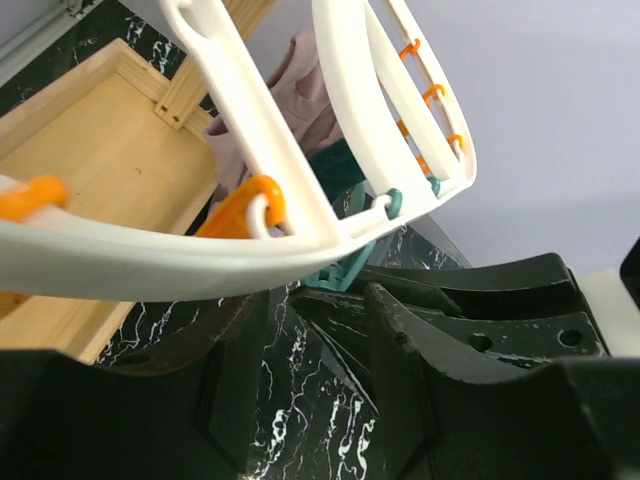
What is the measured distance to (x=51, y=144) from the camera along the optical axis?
0.51 meters

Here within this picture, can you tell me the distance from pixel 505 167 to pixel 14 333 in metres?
0.80

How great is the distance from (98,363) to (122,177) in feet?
0.83

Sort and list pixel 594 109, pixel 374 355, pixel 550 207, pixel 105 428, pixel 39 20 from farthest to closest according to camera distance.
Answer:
pixel 550 207, pixel 594 109, pixel 39 20, pixel 374 355, pixel 105 428

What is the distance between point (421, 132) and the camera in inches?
8.52

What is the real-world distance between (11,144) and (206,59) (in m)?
0.52

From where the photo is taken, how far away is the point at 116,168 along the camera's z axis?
21.54 inches

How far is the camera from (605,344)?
15.1 cm

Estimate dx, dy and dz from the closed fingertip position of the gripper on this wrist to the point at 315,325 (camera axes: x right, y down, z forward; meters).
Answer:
(-0.001, 0.017, 0.025)

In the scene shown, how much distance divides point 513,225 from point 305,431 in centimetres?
62.4

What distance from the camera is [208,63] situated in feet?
0.31

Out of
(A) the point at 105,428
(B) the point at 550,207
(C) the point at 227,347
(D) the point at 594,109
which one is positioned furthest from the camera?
(B) the point at 550,207

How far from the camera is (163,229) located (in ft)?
1.84

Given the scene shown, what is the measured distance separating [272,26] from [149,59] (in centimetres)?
21.5

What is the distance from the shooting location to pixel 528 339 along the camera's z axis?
0.15m

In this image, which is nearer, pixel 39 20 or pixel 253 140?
pixel 253 140

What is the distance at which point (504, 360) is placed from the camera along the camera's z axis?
14.9 cm

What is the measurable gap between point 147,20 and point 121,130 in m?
0.23

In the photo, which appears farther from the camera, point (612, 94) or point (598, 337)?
point (612, 94)

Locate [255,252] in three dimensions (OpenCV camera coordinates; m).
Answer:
(-0.014, 0.002, 0.082)

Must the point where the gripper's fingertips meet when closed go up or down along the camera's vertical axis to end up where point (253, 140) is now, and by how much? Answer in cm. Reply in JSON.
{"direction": "up", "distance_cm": 4.5}

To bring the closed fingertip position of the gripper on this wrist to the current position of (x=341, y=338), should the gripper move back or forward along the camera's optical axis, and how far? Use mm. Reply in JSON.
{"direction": "forward", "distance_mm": 25}

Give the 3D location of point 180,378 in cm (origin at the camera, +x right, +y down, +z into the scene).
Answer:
(-2.4, 2.3, 6.6)

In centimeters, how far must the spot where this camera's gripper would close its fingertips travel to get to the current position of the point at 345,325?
2.9

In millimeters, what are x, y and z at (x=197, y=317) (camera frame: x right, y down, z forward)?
(-177, 106, 556)

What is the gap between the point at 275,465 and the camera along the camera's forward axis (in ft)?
1.81

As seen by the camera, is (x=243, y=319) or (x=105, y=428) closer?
(x=105, y=428)
